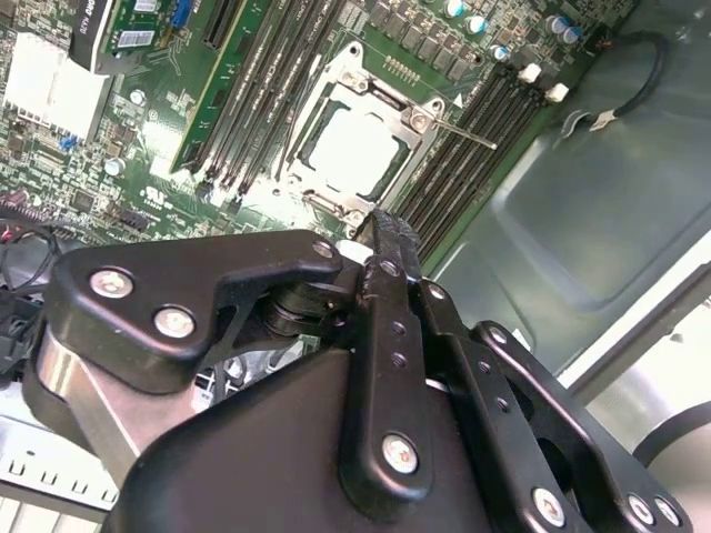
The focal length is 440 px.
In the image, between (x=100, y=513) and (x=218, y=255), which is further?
(x=100, y=513)

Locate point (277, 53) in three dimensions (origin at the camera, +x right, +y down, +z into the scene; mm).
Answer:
(-41, -114, 236)

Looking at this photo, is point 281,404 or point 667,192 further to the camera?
point 667,192

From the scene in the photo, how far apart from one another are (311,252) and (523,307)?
13.9 cm

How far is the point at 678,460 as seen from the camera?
0.934ft

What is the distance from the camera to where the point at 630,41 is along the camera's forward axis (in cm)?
22.5

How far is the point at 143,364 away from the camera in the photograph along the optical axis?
0.065m

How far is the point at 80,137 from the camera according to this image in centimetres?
25.1

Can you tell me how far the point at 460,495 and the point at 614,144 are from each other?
7.91 inches

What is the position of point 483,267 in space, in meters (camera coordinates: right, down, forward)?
(0.076, 0.002, 0.258)

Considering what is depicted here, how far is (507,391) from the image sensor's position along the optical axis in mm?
90

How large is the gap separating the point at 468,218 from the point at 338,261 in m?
0.195

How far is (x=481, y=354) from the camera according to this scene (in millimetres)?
98

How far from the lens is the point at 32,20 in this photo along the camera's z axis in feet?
0.746

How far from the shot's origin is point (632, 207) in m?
0.182

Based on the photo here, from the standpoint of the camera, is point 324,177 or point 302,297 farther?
point 324,177

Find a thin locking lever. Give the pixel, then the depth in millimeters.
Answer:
(462, 131), 257 millimeters

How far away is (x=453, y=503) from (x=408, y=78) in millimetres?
230
